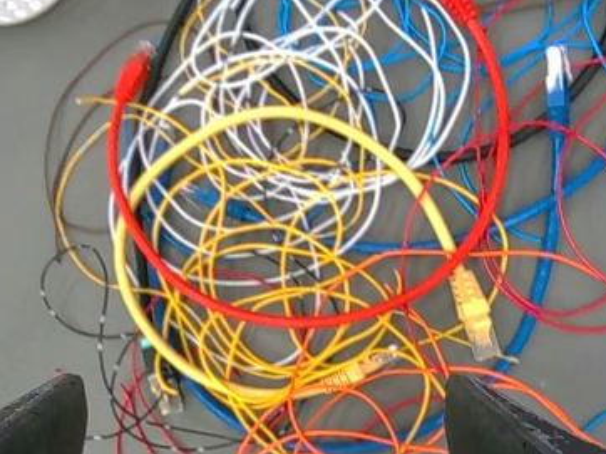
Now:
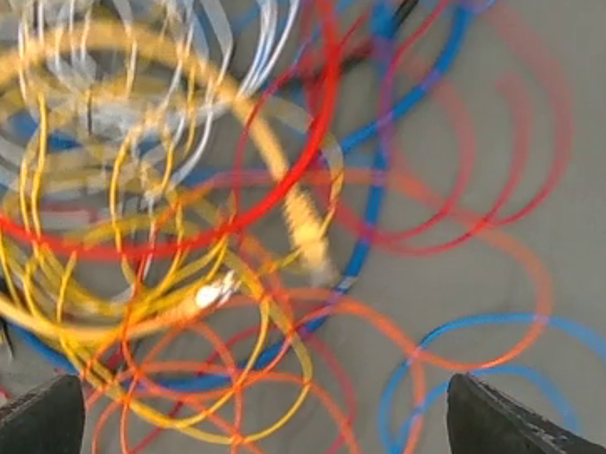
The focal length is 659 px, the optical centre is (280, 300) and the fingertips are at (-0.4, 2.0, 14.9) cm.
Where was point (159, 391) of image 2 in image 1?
[321, 453]
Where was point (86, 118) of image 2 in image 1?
[261, 189]
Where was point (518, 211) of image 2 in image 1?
out of view
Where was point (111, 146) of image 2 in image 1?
[283, 217]
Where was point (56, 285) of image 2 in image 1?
[226, 346]
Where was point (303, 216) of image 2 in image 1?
[470, 291]
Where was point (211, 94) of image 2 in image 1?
[380, 169]
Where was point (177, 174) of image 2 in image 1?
[345, 247]
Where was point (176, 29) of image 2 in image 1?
[347, 105]
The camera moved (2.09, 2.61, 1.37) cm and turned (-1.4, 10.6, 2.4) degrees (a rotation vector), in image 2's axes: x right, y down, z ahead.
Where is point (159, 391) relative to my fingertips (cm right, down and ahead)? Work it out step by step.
Same point in image 1: (321, 453)
Lens distortion: small
Corrected for the turn = (321, 453) rotated by (1.4, -10.6, -2.4) degrees = (205, 437)
Parallax in x = 205 − 159 = 46 px
Pixels from centre = 205 − 280 = -75 px
Depth = (focal length × move right − pixels from centre × move ahead) / parallax = (659 × 2.09 − (-75) × 1.37) / 46 = (1377.31 − (-102.75)) / 46 = 1480.06 / 46 = 32.2 cm
Right of the camera = (x − centre x) × depth / focal length = (159 − 280) × 32.2 / 659 = -5.9 cm
Down from the camera = (y − centre y) × depth / focal length = (391 − 300) × 32.2 / 659 = 4.4 cm
Offset = (right, down, depth) − fingertips = (-5.9, 4.4, 32.2) − (-0.4, 2.0, 14.9) = (-5.5, 2.4, 17.3) cm
Between the fingers? no
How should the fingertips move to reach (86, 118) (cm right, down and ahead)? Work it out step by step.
Same point in image 1: (261, 189)
Lens distortion: small
Corrected for the turn = (261, 189) rotated by (1.4, -10.6, -2.4) degrees = (131, 173)
Parallax in y = 173 − 118 = 55 px
Pixels from centre = 173 − 300 = -127 px
Depth = (focal length × move down − pixels from centre × move ahead) / parallax = (659 × 2.61 − (-127) × 1.37) / 55 = (1719.99 − (-173.99)) / 55 = 1893.98 / 55 = 34.4 cm
Right of the camera = (x − centre x) × depth / focal length = (86 − 280) × 34.4 / 659 = -10.1 cm
Down from the camera = (y − centre y) × depth / focal length = (118 − 300) × 34.4 / 659 = -9.5 cm
Offset = (right, down, depth) − fingertips = (-10.1, -9.5, 34.4) − (-0.4, 2.0, 14.9) = (-9.7, -11.5, 19.5) cm
Between the fingers? no
